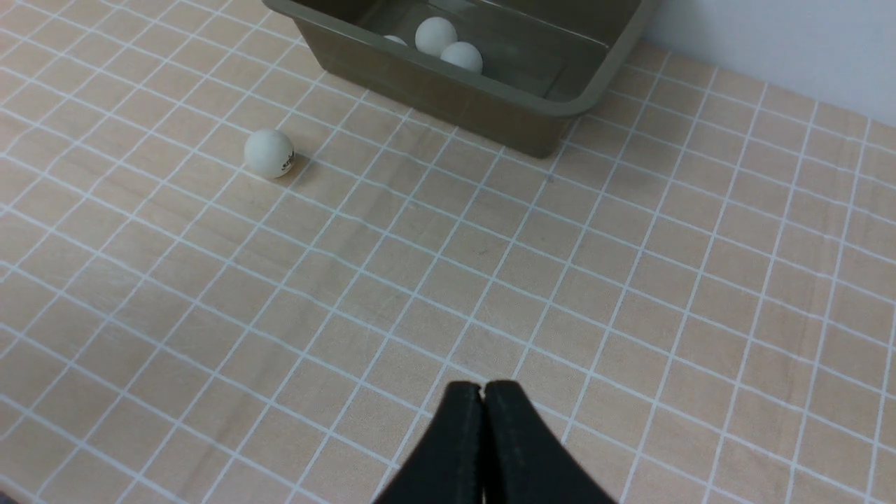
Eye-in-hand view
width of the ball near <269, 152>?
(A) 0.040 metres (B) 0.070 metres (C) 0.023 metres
A
